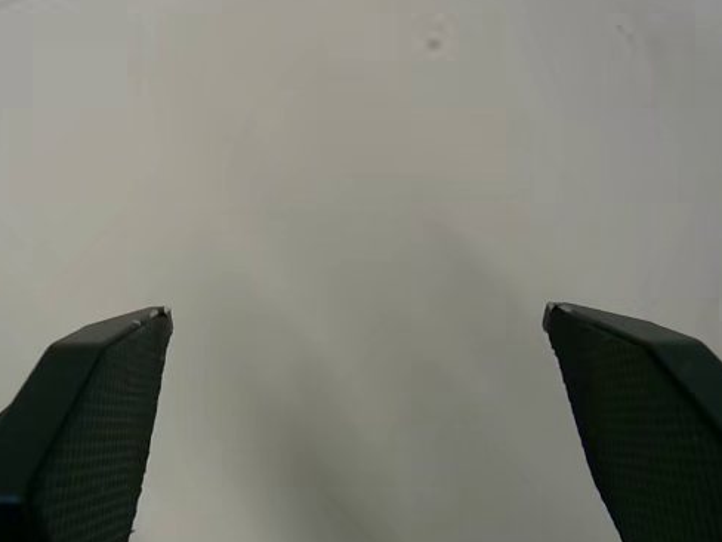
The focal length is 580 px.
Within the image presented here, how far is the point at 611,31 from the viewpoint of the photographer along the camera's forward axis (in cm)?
23.4

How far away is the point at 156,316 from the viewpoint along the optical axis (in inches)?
3.68

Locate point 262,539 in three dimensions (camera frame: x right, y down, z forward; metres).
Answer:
(-0.025, 0.069, 0.146)

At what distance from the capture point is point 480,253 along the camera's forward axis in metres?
0.184

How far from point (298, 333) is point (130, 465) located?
98 millimetres

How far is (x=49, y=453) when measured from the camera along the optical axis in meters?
0.056

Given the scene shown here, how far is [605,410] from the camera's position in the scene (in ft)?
0.280

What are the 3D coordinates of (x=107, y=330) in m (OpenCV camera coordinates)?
(-0.036, 0.009, 0.080)

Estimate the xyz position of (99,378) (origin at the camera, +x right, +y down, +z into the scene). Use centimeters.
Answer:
(-3.2, 1.3, 6.8)

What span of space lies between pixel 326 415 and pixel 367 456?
1.6 centimetres

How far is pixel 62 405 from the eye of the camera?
0.061m

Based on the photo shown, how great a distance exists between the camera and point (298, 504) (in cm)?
15.3

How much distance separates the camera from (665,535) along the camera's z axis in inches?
2.83

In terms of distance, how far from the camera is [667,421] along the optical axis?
7.1 cm
